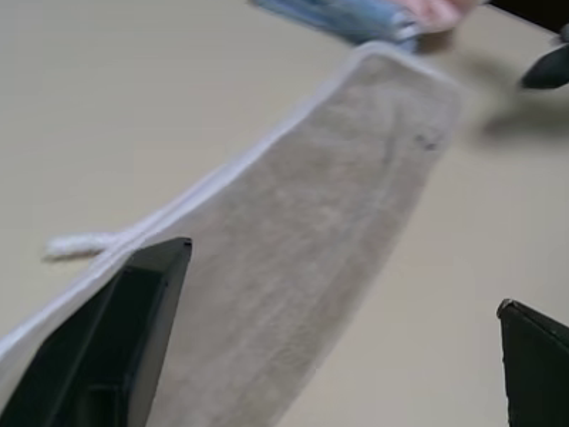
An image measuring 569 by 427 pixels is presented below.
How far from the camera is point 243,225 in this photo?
0.968ft

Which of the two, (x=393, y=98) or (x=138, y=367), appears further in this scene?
(x=393, y=98)

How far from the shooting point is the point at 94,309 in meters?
0.090

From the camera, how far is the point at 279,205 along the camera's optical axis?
31.1cm

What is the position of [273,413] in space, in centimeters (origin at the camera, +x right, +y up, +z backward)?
(-0.4, -8.1, -22.1)

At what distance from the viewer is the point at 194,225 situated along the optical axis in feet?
0.953

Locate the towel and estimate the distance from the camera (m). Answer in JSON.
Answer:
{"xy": [288, 227], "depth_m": 0.299}

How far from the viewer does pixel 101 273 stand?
260 mm

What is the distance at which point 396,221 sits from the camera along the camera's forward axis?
0.315 meters

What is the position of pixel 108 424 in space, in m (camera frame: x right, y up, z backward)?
(-0.025, -0.030, -0.078)

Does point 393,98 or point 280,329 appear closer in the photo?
point 280,329

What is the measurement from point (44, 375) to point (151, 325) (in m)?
0.018

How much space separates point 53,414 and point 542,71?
368 millimetres

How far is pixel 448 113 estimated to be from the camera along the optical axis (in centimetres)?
41.5

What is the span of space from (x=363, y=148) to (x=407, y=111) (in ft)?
0.215

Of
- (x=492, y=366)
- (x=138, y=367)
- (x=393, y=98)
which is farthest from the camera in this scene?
(x=393, y=98)

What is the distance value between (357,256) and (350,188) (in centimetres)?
5.3

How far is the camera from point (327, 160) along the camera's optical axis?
0.347 m
